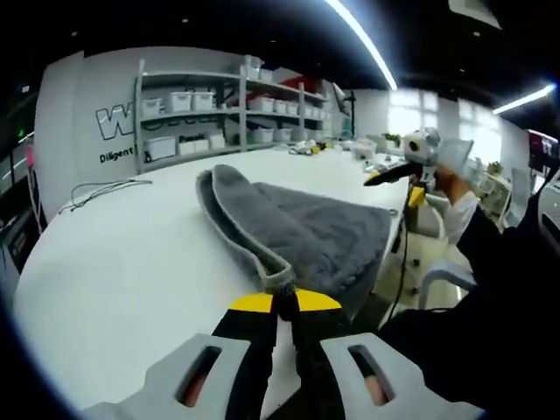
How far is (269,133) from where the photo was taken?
3119mm

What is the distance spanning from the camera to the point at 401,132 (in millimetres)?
4392

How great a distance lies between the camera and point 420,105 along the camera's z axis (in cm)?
370.3

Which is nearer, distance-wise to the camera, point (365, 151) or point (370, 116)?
point (365, 151)

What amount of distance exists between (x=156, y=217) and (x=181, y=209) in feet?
0.209

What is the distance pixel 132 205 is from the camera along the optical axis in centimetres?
40.4

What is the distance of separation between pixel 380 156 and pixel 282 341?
1.452 meters

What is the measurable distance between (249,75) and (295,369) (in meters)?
3.206

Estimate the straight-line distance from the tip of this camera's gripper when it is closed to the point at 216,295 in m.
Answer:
0.090

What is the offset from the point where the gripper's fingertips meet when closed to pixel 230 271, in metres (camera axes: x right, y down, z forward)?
(-0.060, 0.023, 0.082)

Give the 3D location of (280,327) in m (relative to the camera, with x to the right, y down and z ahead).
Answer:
(-0.003, 0.103, 0.139)

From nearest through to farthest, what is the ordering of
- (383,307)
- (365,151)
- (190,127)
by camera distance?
(383,307)
(365,151)
(190,127)

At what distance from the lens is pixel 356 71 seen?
11.847 ft

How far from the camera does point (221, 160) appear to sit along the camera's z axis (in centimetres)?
101.8

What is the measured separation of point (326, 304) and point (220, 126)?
3290 mm

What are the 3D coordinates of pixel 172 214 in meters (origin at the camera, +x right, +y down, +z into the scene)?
(-0.237, 0.010, 0.348)

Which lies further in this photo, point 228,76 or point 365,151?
point 228,76

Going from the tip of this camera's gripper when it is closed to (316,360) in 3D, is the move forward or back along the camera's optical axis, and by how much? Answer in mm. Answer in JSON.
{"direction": "back", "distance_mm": 74}

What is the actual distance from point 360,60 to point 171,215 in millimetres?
4809

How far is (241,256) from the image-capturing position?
234 millimetres

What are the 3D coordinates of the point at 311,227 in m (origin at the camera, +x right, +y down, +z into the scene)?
(0.043, 0.028, 0.284)

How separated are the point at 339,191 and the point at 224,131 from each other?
9.653ft

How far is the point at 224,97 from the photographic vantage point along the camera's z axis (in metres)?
2.668

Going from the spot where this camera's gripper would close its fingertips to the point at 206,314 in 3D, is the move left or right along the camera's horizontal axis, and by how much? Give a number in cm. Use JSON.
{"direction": "left", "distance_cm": 7.1}

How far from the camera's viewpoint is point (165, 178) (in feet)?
2.234

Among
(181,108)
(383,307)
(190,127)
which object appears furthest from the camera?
(190,127)
